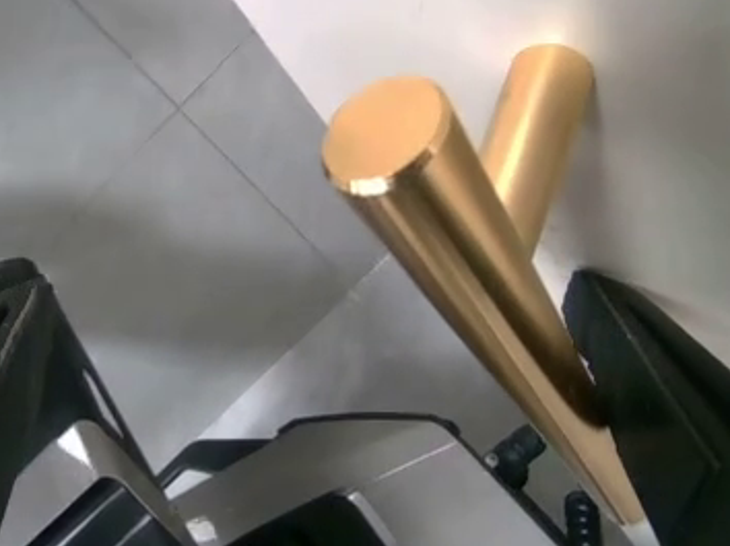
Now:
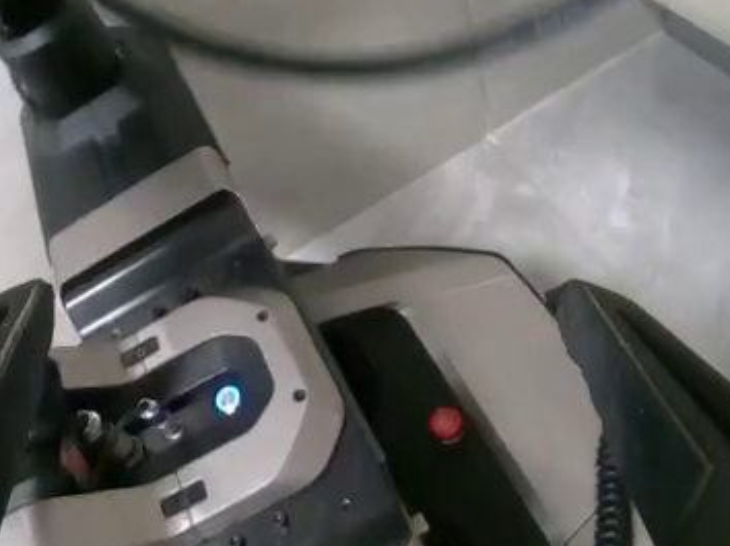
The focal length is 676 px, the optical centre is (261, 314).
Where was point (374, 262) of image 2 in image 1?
[316, 437]
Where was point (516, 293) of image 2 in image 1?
[465, 465]
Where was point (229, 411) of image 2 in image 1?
out of view
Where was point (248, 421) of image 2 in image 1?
out of view
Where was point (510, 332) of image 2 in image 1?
[466, 514]
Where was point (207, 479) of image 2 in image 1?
out of view
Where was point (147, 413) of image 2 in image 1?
out of view
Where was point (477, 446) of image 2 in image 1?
out of view
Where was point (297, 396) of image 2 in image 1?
out of view
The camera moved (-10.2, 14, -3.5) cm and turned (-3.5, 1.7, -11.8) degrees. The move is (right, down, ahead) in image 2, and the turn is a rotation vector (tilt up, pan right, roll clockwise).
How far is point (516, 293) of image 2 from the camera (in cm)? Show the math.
In image 1: (465, 465)
Lens distortion: small
Without the rotation = (465, 465) rotated by (3.5, -1.7, 11.8) degrees = (411, 457)
Parallax in y = 457 − 293 = 164 px
Pixels from centre = 457 − 314 = 143 px
Depth = (focal length × move down − pixels from centre × move ahead) / parallax = (676 × 14 − 143 × (-3.5)) / 164 = (9464 − (-500.5)) / 164 = 9964.5 / 164 = 60.8 cm
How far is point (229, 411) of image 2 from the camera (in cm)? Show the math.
In image 1: out of view, so can't triangulate
Depth ≈ 40.1 cm
